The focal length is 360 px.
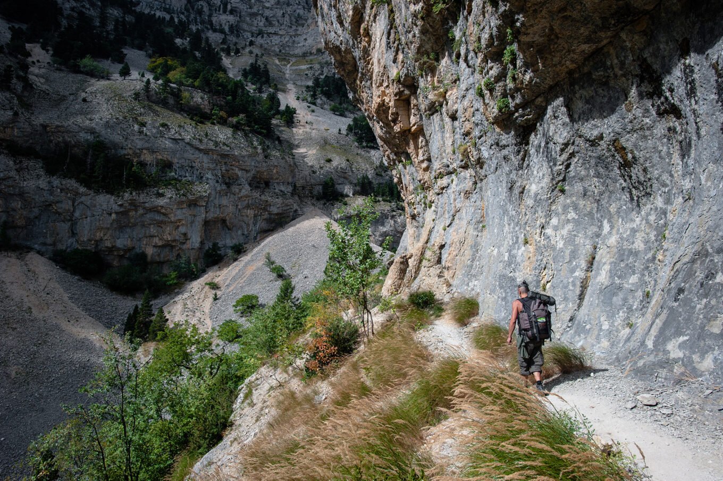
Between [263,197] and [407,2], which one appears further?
[263,197]

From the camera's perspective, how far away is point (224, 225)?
44.1 metres

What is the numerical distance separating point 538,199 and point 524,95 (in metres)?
2.25

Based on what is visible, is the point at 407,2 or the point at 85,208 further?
the point at 85,208

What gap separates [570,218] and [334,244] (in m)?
4.74

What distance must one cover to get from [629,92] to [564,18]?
165cm

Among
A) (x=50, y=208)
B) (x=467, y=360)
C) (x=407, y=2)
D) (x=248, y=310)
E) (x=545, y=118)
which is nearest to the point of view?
(x=467, y=360)

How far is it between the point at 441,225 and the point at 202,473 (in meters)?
10.1

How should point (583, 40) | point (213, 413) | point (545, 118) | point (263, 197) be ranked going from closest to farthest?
point (583, 40), point (545, 118), point (213, 413), point (263, 197)

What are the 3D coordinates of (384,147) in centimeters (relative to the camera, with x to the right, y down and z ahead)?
(121, -499, 1944)

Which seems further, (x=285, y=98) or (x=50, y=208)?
(x=285, y=98)

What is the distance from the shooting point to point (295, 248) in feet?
129

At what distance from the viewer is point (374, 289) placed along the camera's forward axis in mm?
11445

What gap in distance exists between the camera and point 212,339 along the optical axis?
26875mm

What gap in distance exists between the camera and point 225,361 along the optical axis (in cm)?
1384

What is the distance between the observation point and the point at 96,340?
26.1 metres

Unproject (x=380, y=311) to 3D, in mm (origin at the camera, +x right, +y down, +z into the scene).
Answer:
(469, 1711, 8773)

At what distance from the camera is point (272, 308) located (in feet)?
48.2

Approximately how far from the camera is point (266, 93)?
74.2 metres

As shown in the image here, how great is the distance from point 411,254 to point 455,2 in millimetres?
8387

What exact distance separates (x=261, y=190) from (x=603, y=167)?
145ft

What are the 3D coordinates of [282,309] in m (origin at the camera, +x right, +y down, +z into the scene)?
(-3.24, 2.82, 14.80)

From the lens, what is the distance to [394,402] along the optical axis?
170 inches
